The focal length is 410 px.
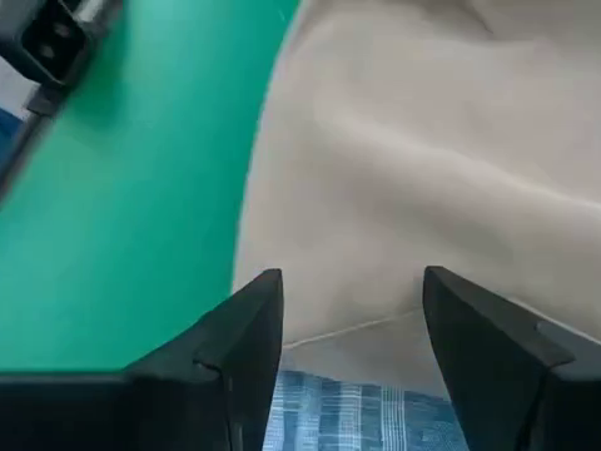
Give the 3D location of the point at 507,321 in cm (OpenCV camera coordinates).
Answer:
(3.9, 1.8, 7.6)

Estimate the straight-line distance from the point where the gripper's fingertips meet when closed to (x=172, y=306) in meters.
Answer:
0.161

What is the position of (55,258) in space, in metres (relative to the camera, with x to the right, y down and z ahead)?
(-0.152, 0.021, 0.257)

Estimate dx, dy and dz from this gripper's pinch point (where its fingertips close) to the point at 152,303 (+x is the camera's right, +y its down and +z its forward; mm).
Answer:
(-100, 27, 133)

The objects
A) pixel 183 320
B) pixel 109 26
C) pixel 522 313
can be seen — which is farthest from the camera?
pixel 109 26

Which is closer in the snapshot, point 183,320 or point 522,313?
point 522,313

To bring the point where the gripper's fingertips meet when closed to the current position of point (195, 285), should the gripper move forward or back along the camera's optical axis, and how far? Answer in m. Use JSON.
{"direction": "forward", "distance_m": 0.134}

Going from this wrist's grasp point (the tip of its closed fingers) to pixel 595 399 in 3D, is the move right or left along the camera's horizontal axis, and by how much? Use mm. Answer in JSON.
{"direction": "right", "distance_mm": 24}

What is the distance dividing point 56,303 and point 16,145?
119mm

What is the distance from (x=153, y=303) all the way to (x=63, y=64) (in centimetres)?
17.7

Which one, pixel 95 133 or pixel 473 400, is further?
pixel 95 133

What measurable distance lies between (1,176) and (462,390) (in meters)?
0.312

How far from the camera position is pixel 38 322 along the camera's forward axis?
245 mm

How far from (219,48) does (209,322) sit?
26.8 cm

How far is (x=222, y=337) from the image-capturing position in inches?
2.73

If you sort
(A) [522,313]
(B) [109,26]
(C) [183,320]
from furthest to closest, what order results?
1. (B) [109,26]
2. (C) [183,320]
3. (A) [522,313]

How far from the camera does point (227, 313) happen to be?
0.079 m

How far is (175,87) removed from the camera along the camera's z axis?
0.288 meters

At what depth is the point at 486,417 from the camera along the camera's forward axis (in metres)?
0.075

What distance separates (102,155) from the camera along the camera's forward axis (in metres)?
0.277

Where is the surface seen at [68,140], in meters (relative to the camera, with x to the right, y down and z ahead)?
(-0.159, -0.058, 0.282)

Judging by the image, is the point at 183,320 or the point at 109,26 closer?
the point at 183,320

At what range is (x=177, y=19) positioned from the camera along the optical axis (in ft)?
1.009

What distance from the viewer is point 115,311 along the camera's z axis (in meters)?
0.243

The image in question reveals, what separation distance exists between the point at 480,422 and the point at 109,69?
0.319 m

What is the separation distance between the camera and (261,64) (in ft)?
0.945

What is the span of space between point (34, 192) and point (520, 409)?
301 mm
